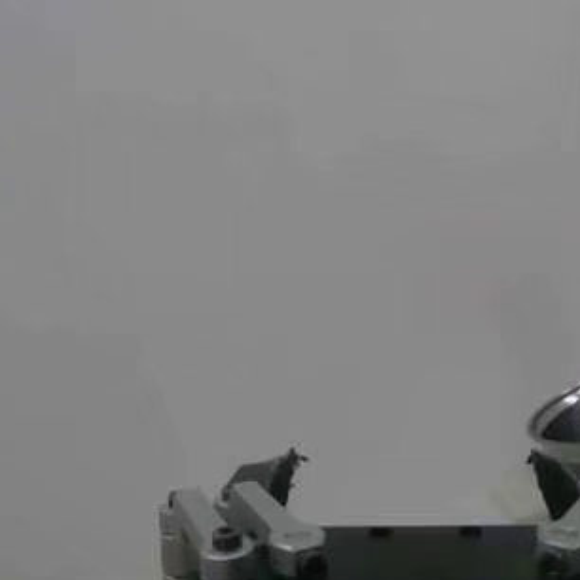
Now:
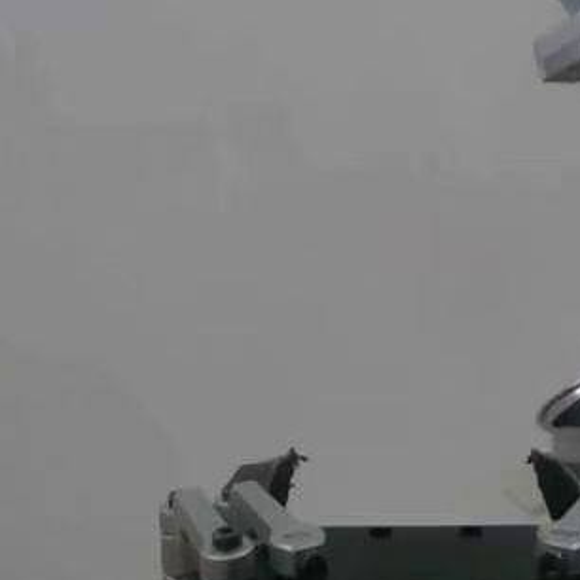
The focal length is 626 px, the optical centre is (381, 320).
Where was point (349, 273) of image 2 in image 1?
[347, 272]
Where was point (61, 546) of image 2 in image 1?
[58, 537]
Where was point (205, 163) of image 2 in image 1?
[205, 160]
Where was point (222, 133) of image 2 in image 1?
[222, 130]
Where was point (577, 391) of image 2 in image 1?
[566, 399]
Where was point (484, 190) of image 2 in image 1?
[482, 191]
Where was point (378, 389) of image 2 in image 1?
[373, 387]
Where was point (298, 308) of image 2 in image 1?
[296, 305]
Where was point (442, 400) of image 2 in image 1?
[436, 399]
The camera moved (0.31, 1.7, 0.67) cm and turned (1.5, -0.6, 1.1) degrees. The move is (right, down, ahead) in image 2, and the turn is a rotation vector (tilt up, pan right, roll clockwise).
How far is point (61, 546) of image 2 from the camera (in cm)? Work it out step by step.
In image 1: (58, 537)
Lens distortion: small
Without the rotation = (58, 537) rotated by (-1.5, 0.6, -1.1) degrees = (68, 560)
Disparity in y = 560 - 546 = 14 px
Pixels from centre = 560 - 320 = 240 px
Depth = (focal length × move down - pixels from centre × move ahead) / disparity = (626 × 1.7 - 240 × 0.67) / 14 = (1064.2 - 160.8) / 14 = 903.4 / 14 = 64.5 cm
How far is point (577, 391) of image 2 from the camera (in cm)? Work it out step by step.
In image 1: (566, 399)
Lens distortion: small
Without the rotation = (566, 399) rotated by (-1.5, 0.6, -1.1) degrees = (575, 412)
Disparity in y = 412 - 391 = 21 px
Pixels from centre = 412 - 320 = 92 px
Depth = (focal length × move down - pixels from centre × move ahead) / disparity = (626 × 1.7 - 92 × 0.67) / 21 = (1064.2 - 61.64) / 21 = 1002.56 / 21 = 47.7 cm
